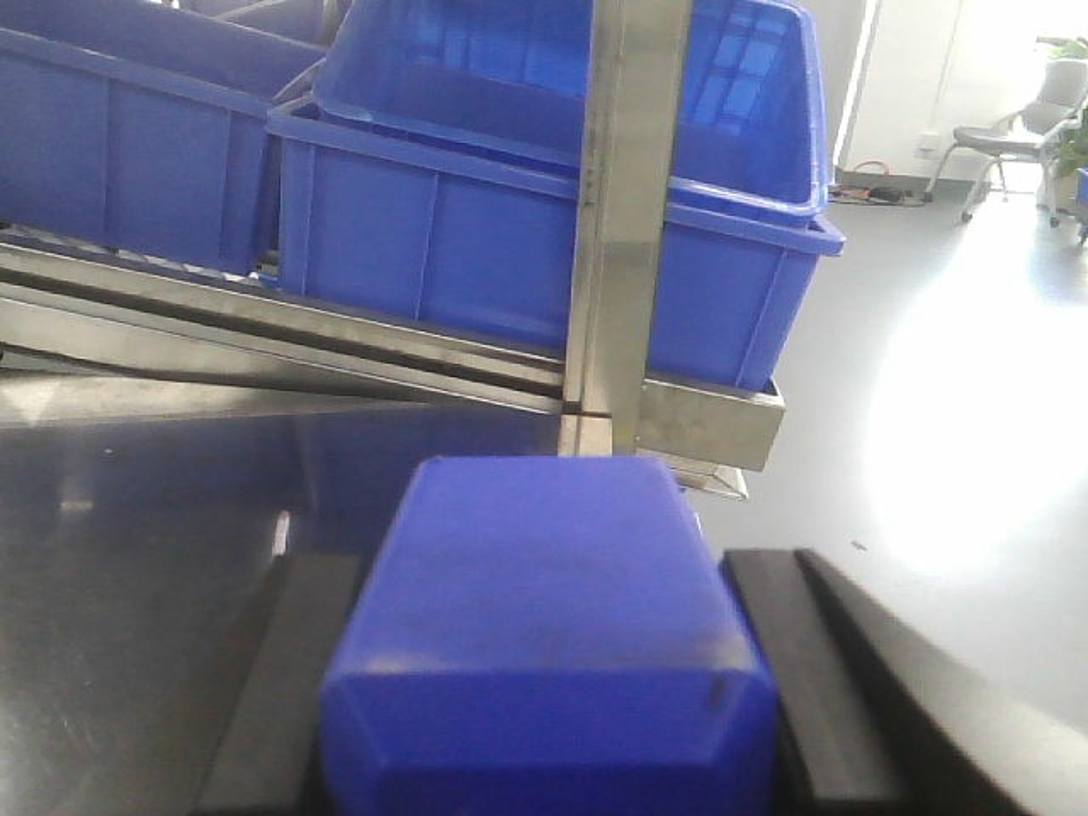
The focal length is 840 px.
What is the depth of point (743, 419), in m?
0.754
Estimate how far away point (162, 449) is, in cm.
60.1
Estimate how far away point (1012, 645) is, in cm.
171.3
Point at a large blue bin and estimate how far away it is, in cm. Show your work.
Pixel: (549, 655)
Endpoints: (344, 636), (750, 636)
Apparent size = 750 - 344 = 406 px
True size ~ 3.9 cm
Depth = focal length * true size / apparent size = 840 * 3.9 / 406 = 8.1 cm
